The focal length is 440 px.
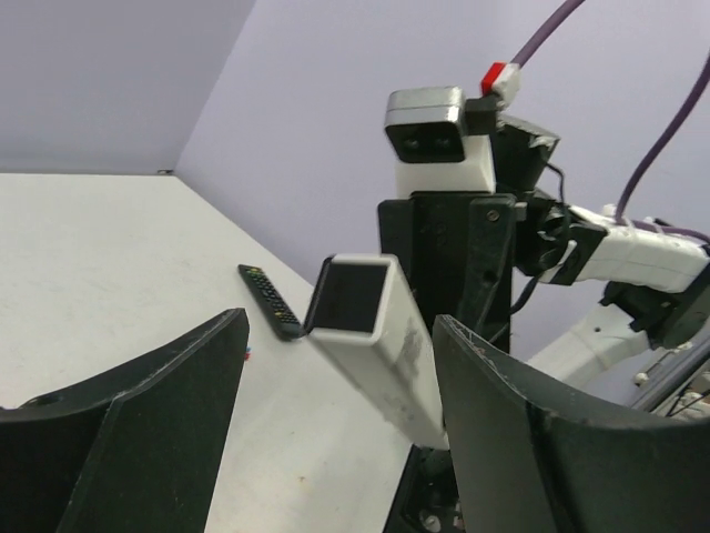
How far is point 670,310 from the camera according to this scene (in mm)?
470

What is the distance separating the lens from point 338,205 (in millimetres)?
876

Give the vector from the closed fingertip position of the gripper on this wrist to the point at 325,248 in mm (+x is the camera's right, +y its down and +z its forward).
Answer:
(-51, -65, 750)

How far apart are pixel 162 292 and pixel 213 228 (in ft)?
0.89

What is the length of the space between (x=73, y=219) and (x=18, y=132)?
160mm

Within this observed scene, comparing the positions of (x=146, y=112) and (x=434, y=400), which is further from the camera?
(x=146, y=112)

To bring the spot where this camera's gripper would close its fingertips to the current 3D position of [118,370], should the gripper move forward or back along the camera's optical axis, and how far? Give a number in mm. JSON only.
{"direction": "back", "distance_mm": 57}

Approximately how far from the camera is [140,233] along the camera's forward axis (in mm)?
687

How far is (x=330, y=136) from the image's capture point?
0.86 m

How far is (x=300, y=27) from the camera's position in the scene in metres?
0.84

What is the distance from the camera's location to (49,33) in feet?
1.91

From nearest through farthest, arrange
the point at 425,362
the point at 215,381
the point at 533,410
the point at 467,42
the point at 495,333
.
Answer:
the point at 533,410 < the point at 215,381 < the point at 425,362 < the point at 495,333 < the point at 467,42

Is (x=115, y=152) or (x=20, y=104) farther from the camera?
(x=115, y=152)

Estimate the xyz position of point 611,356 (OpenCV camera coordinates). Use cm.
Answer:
(30.1, 9.9, 50.2)

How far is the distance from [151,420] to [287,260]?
85.8cm

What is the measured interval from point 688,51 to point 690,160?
0.16 metres

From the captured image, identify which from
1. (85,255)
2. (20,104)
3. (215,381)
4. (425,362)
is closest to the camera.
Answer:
(215,381)

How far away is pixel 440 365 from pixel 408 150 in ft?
0.49

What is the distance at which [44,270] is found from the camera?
509 mm

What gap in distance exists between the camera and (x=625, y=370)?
76.6 cm

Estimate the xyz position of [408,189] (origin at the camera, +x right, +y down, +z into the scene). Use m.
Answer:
(0.034, -0.050, 0.268)

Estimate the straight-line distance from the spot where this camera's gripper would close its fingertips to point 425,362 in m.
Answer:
0.05

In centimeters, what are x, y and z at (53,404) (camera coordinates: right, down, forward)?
(-4.8, 2.1, 7.0)

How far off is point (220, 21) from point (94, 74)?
26.5 centimetres

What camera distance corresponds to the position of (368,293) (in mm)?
140

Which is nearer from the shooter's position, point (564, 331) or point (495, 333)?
point (495, 333)

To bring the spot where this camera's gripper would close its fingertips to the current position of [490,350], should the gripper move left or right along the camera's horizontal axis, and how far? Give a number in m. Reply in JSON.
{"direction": "right", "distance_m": 0.039}
